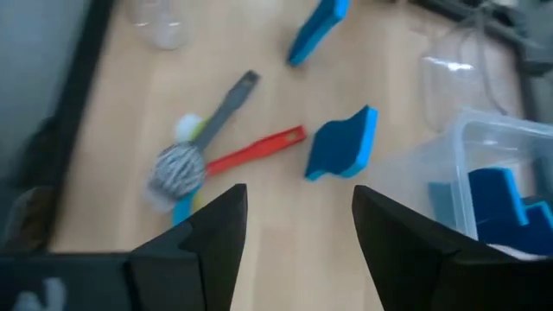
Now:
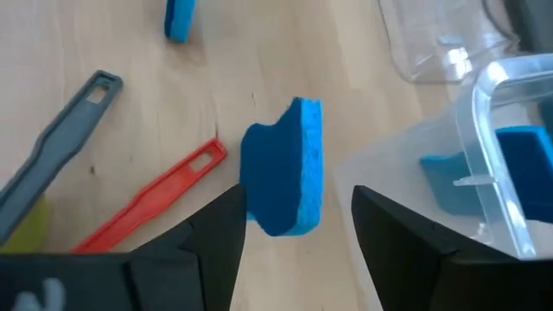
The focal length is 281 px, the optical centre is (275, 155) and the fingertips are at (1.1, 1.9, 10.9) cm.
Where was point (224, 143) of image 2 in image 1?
[306, 130]
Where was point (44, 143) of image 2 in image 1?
[226, 99]
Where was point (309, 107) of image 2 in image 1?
[372, 112]
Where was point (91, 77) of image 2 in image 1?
[246, 72]
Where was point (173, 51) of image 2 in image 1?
[289, 69]
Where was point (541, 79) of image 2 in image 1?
[503, 130]
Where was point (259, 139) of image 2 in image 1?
[331, 130]
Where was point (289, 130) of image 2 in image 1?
[355, 125]
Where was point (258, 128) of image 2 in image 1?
[332, 124]
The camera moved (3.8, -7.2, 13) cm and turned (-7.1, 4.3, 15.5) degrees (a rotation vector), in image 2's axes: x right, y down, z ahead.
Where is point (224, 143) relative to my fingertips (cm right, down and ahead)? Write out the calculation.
Match in image 1: (306, 130)
Lens distortion: small
With the camera's turn undone = (306, 130) rotated by (7.1, -4.3, -15.5) degrees = (273, 90)
Disparity in y = 90 - 143 = -53 px
Pixels from centre = 90 - 155 = -65 px
Depth = (focal length * move down - pixels from centre * move ahead) / disparity = (281 * (-7.2) - (-65) * 13) / (-53) = (-2023.2 - (-845)) / (-53) = -1178.2 / (-53) = 22.2 cm
Right of the camera = (x - centre x) * depth / focal length = (224 - 275) * 22.2 / 281 = -4.0 cm
Down from the camera = (y - centre y) * depth / focal length = (143 - 155) * 22.2 / 281 = -0.9 cm
From the fingertips = (right, down, depth) - fingertips = (-4.0, -0.9, 22.2) - (1.1, 1.9, 10.9) = (-5.1, -2.8, 11.3) cm
Between the fingers? no
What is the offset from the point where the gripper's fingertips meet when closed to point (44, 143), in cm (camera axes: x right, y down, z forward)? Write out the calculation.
Match in image 1: (226, 99)
Lens distortion: small
With the camera's turn undone = (226, 99) rotated by (7.1, -4.3, -15.5) degrees = (184, 80)
Disparity in x = 184 - 44 = 140 px
Pixels from centre = 184 - 275 = -91 px
Depth = (focal length * move right - pixels from centre * move ahead) / disparity = (281 * 3.8 - (-91) * 13) / 140 = (1067.8 - (-1183)) / 140 = 2250.8 / 140 = 16.1 cm
Right of the camera: about -13.4 cm
Down from the camera: about -0.7 cm
From the fingertips = (right, down, depth) - fingertips = (-13.4, -0.7, 16.1) - (1.1, 1.9, 10.9) = (-14.5, -2.6, 5.2) cm
Between the fingers? no
